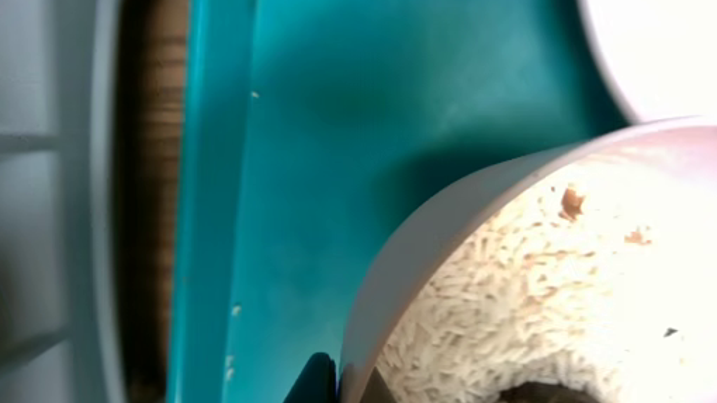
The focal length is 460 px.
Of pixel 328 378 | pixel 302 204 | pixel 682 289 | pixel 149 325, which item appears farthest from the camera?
pixel 149 325

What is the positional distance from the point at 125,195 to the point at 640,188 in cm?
16.7

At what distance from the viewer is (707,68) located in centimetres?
13.7

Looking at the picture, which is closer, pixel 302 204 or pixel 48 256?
pixel 48 256

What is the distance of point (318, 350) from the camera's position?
169 millimetres

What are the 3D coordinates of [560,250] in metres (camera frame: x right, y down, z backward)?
(0.053, 0.013, -0.122)

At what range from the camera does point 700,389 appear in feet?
0.458

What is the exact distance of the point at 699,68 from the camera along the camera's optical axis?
0.137 metres

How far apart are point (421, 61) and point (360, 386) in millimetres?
106

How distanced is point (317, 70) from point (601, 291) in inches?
4.23

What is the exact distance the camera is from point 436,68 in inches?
5.79

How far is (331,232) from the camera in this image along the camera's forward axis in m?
0.160

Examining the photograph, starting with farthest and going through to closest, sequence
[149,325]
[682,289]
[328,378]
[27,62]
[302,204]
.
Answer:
[149,325] > [302,204] > [682,289] > [27,62] > [328,378]

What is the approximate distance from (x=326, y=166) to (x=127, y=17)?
0.289ft

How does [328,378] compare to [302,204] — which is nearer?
[328,378]

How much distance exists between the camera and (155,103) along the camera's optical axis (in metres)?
0.163

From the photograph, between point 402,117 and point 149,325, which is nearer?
point 402,117

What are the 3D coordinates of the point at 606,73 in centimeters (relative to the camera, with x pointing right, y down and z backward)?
(7.2, -3.7, -13.5)

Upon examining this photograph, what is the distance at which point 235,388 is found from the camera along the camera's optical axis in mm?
174

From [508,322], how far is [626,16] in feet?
0.307

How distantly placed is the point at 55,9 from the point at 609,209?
0.145 metres

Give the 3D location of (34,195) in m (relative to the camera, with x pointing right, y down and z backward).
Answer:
(-0.081, -0.001, -0.110)

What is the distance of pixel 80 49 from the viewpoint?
116 mm
